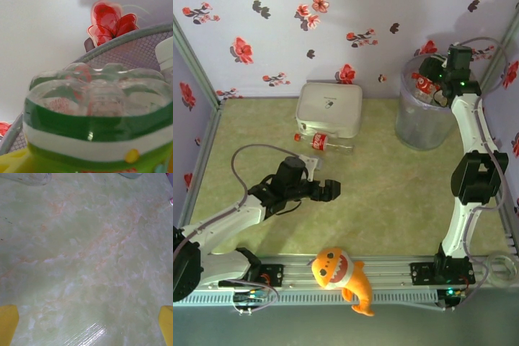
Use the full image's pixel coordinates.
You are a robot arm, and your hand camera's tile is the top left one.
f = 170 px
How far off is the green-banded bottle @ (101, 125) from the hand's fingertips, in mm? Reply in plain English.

Measured from the fingertips, the green-banded bottle @ (101, 125) is 28 millimeters away.

